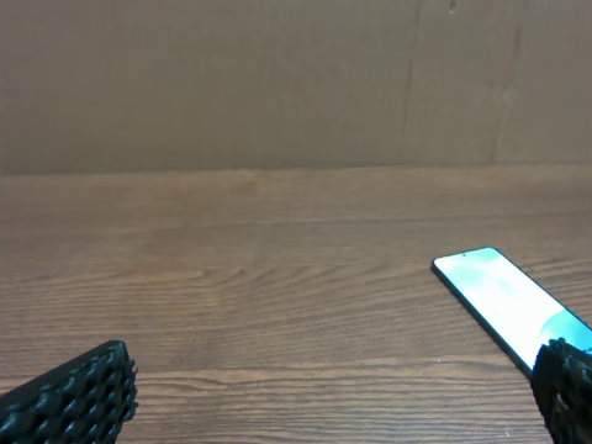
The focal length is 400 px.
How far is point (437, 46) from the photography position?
53.7 centimetres

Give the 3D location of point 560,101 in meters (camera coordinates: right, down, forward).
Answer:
(0.397, -0.181, 0.568)

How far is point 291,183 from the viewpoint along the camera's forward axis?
57.6 cm

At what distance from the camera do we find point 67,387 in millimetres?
78

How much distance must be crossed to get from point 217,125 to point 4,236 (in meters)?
0.298

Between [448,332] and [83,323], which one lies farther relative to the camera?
[83,323]

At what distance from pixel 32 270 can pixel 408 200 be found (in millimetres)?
431

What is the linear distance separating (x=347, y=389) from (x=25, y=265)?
13.88 inches

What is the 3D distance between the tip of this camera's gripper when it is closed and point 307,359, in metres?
0.221

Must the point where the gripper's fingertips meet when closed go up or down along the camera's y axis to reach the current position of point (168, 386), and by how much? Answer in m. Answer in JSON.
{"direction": "down", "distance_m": 0.083}

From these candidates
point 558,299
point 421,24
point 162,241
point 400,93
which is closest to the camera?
point 558,299

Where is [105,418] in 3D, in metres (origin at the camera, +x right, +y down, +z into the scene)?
(-0.041, 0.043, 0.090)

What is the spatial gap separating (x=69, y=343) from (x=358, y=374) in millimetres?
229

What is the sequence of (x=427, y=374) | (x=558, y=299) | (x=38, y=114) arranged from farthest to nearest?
1. (x=38, y=114)
2. (x=558, y=299)
3. (x=427, y=374)

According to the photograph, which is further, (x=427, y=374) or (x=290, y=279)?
(x=290, y=279)

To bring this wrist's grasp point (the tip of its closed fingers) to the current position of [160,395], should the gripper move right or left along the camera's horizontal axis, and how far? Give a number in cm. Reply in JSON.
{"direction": "left", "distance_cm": 10.0}

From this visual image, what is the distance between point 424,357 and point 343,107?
0.396 m

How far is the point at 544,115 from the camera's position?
1.902ft

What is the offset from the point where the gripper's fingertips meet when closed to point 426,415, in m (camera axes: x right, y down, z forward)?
(0.080, 0.094, 0.163)

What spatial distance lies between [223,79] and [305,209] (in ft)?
0.739

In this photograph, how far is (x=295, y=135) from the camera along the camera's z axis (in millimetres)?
610

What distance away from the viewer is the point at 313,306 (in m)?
0.354

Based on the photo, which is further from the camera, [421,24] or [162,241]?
[421,24]

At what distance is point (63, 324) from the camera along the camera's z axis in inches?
13.76

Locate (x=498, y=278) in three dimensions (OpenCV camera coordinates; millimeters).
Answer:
(190, 53, 361)

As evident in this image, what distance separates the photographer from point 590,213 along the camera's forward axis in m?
0.471

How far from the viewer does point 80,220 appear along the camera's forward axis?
506 mm
